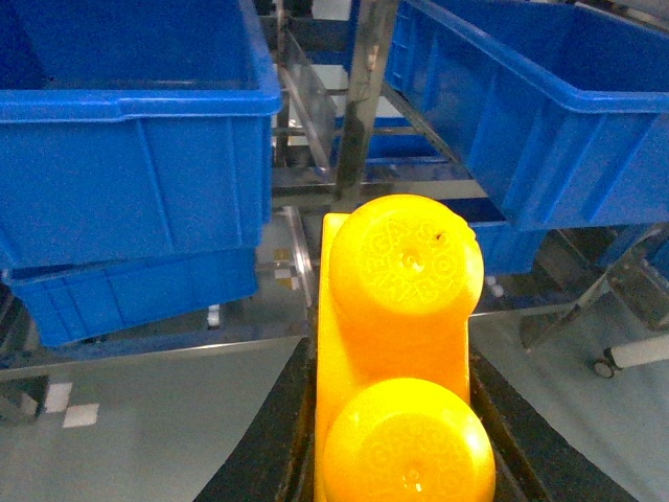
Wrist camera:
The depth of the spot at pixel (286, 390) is 2.9 inches.
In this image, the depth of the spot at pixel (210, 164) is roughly 14.1 inches.
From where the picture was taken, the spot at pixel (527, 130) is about 18.2 inches away.
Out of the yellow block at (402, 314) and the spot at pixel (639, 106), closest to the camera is the yellow block at (402, 314).
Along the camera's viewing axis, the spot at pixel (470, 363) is 3.1 inches out.
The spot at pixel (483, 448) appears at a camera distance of 2.5 inches.
